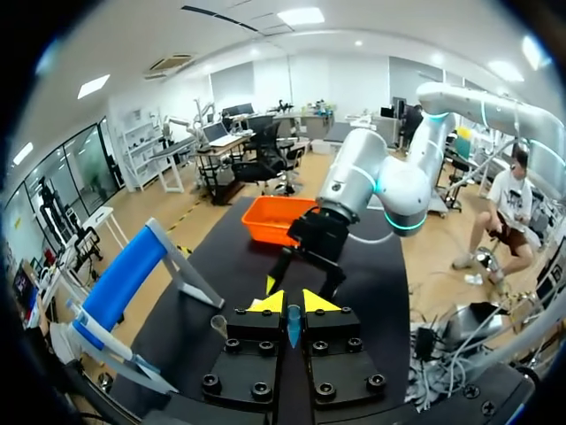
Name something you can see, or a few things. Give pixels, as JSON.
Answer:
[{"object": "pipette", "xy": [89, 320]}]

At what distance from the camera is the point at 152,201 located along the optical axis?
2.692m

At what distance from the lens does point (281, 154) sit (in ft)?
6.414

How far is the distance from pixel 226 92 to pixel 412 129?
532.8cm

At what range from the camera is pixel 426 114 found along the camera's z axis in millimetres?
392

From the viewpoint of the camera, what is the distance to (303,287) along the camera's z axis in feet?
1.544

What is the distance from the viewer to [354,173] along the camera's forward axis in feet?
1.021

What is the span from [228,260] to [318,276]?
281 mm

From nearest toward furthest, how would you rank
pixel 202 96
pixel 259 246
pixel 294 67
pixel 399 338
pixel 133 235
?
pixel 399 338 < pixel 259 246 < pixel 133 235 < pixel 294 67 < pixel 202 96

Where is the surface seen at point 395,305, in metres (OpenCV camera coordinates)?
(0.262, 0.214, 0.392)

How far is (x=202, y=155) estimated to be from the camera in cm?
174.9

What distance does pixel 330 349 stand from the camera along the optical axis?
0.068 m

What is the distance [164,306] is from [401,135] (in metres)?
4.993

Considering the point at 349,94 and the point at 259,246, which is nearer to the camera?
the point at 259,246

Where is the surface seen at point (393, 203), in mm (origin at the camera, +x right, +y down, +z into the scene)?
(177, -33, 294)

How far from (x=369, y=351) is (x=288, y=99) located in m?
5.439

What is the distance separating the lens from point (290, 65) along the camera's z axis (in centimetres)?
369.9

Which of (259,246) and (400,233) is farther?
(259,246)
